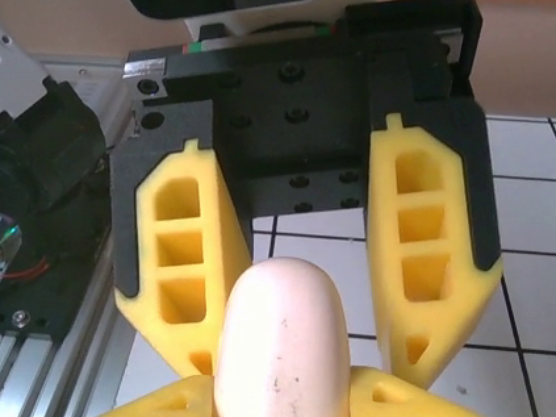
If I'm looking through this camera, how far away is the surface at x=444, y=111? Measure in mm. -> 120 mm.
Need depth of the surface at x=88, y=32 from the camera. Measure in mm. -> 662 mm.
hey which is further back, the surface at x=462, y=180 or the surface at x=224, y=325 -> The surface at x=462, y=180.
